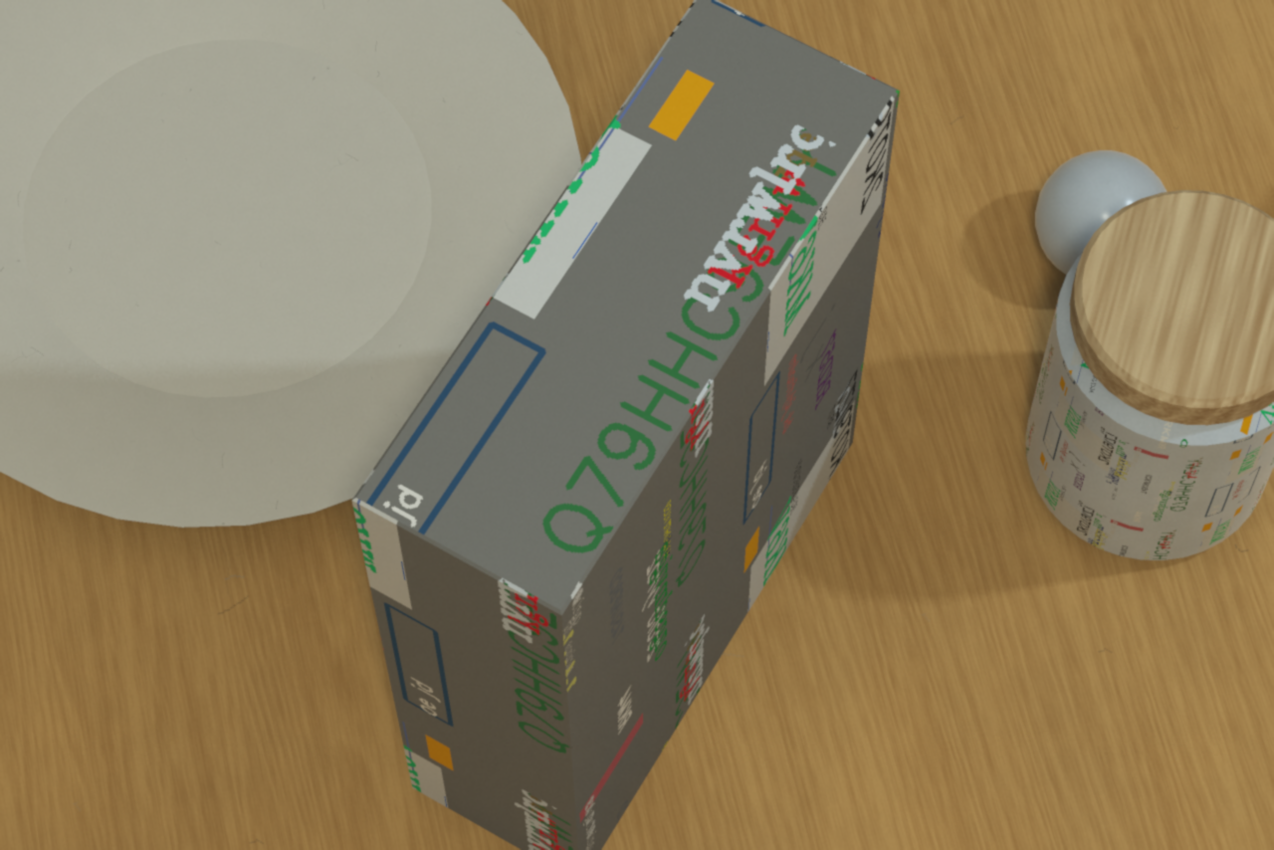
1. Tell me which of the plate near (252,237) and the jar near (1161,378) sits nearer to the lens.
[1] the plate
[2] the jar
[2] the jar
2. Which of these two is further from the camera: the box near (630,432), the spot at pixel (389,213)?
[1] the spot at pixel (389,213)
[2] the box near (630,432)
[1] the spot at pixel (389,213)
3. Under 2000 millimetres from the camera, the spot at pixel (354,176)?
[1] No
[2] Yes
[2] Yes
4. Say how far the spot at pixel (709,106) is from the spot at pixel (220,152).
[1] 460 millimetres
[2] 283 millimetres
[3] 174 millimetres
[2] 283 millimetres
